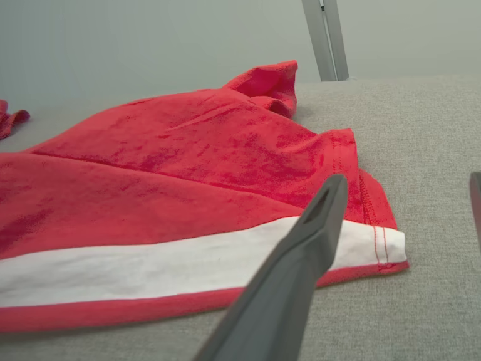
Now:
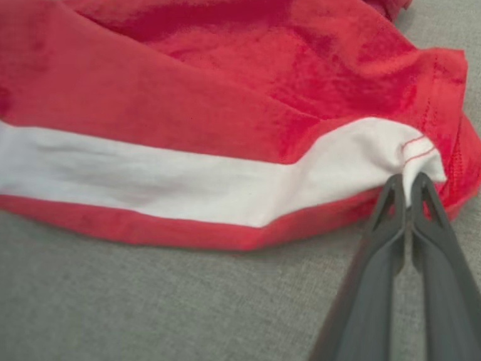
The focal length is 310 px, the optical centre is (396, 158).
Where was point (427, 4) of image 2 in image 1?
[305, 107]
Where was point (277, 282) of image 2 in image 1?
[202, 331]
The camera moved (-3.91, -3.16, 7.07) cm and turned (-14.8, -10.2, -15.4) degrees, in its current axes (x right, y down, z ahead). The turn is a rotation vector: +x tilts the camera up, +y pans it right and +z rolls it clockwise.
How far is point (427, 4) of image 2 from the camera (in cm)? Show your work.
In image 1: (305, 107)
Lens distortion: small
Corrected for the turn = (305, 107) rotated by (14.8, 10.2, 15.4) degrees = (386, 6)
Shift in x = 386 - 427 = -41 px
Pixels from centre = 386 - 396 = -10 px
Depth = (focal length × move right - pixels from centre × move ahead) / shift = (310 × (-3.91) - (-10) × 7.07) / (-41) = (-1212.1 - (-70.7)) / (-41) = -1141.4 / (-41) = 27.8 cm
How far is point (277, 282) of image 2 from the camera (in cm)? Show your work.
In image 1: (202, 331)
Lens distortion: small
Corrected for the turn = (202, 331) rotated by (14.8, 10.2, 15.4) degrees = (261, 188)
Shift in y = 188 - 282 = -94 px
Pixels from centre = 188 - 158 = 30 px
Depth = (focal length × move down - pixels from centre × move ahead) / shift = (310 × (-3.16) - 30 × 7.07) / (-94) = (-979.6 - 212.1) / (-94) = -1191.7 / (-94) = 12.7 cm
